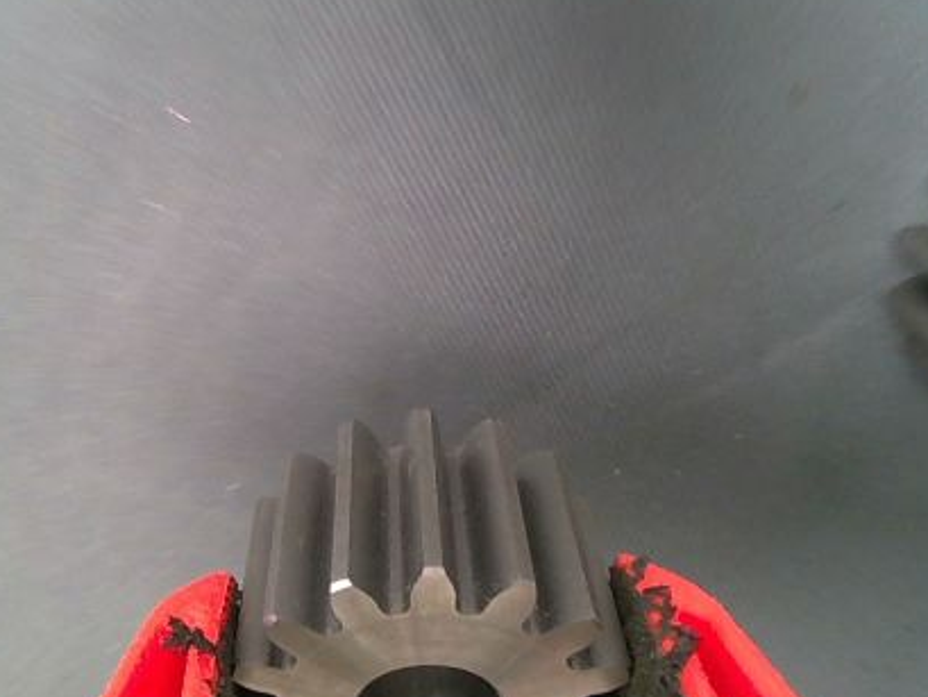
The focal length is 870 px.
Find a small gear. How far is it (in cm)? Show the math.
Location: (425, 650)
Opposite edges: (246, 592), (618, 631)
Size in the image = sqrt((618 - 246)^2 + (631 - 592)^2) = 374 px
Physical size: about 3.7 cm
Distance = focal length * physical size / size in the image = 870 * 3.7 / 374 = 8.6 cm
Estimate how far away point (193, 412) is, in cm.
15.0
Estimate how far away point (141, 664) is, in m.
0.076
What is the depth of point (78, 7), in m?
0.114
